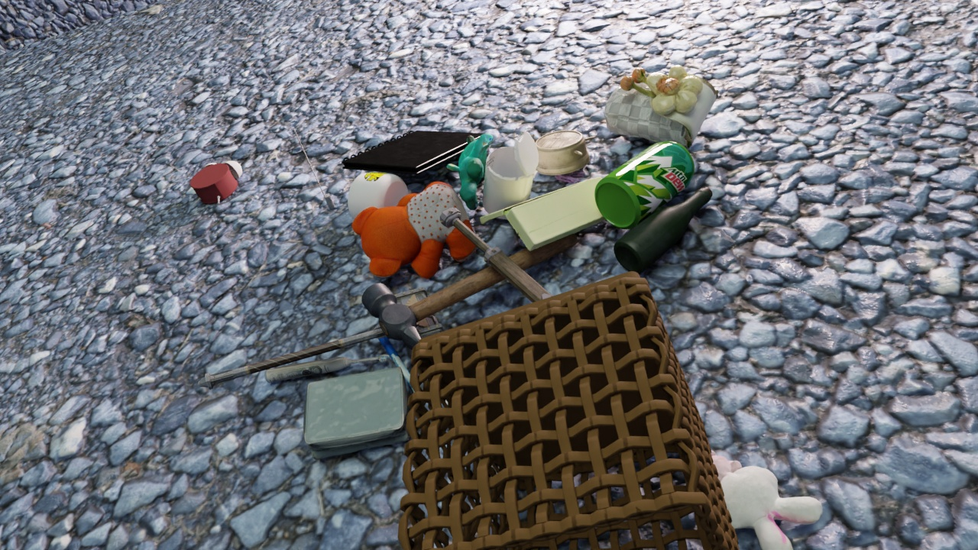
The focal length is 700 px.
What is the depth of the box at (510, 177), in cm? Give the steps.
Opposite edges: (529, 133), (487, 212)
Real span ≈ 13.9 cm
Span in the image = √((529 − 487)² + (212 − 133)²) = 89 px
Depth = focal length × real span ÷ span in the image = 700 × 13.9 ÷ 89 = 109.3 cm
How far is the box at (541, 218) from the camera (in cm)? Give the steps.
Opposite edges: (482, 222), (601, 179)
Real span ≈ 18.8 cm
Span in the image = √((601 − 482)² + (222 − 179)²) = 127 px
Depth = focal length × real span ÷ span in the image = 700 × 18.8 ÷ 127 = 103.6 cm
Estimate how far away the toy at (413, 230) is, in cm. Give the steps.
Opposite edges: (367, 255), (468, 215)
Real span ≈ 17.1 cm
Span in the image = √((468 − 367)² + (255 − 215)²) = 109 px
Depth = focal length × real span ÷ span in the image = 700 × 17.1 ÷ 109 = 109.8 cm
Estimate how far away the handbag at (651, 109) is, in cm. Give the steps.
Opposite edges: (605, 105), (712, 105)
Real span ≈ 17.6 cm
Span in the image = 712 − 605 = 107 px
Depth = focal length × real span ÷ span in the image = 700 × 17.6 ÷ 107 = 115.1 cm
